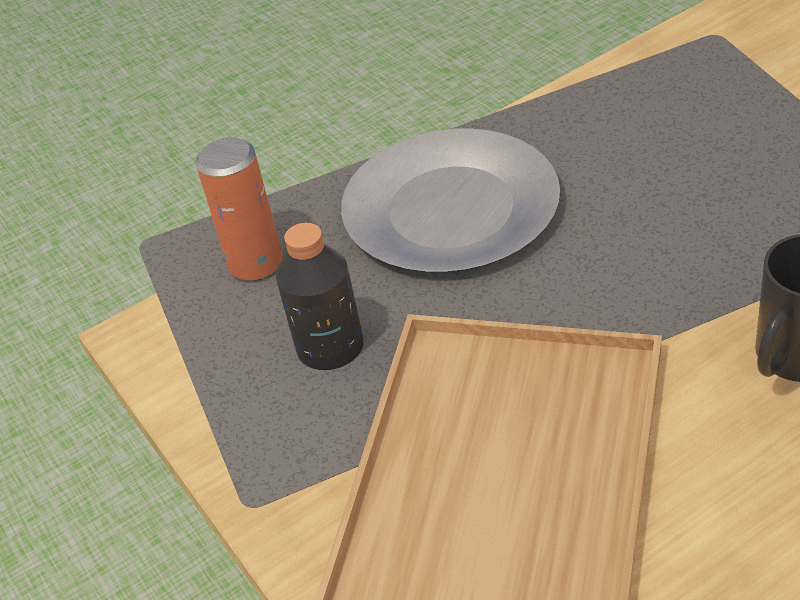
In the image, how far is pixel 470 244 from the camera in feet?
3.761

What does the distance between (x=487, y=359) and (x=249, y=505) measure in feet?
0.769

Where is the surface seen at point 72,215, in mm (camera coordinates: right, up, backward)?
(-607, 157, -2281)

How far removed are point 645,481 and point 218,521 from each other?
332 mm

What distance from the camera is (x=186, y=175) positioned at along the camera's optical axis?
7.619ft

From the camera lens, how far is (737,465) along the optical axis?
93.8 centimetres

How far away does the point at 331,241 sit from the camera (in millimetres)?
1181

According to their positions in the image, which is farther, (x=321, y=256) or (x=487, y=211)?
(x=487, y=211)

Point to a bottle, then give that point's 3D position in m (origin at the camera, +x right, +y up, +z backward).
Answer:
(318, 300), at (-0.066, 0.000, -1.004)

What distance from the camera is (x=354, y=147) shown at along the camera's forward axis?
231.7 cm

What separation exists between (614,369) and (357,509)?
244 millimetres

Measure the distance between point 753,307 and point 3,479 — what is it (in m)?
1.228

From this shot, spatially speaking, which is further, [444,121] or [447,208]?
[444,121]

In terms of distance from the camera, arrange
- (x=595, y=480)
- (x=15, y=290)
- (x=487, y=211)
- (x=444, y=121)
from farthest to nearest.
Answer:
(x=444, y=121)
(x=15, y=290)
(x=487, y=211)
(x=595, y=480)

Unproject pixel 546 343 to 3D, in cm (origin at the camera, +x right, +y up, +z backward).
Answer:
(12.5, -3.7, -104.7)

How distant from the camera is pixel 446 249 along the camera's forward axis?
3.753 feet

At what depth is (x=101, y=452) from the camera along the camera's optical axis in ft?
6.104

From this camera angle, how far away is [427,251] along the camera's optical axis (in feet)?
3.745

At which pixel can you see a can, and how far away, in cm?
(239, 208), 108.9 cm
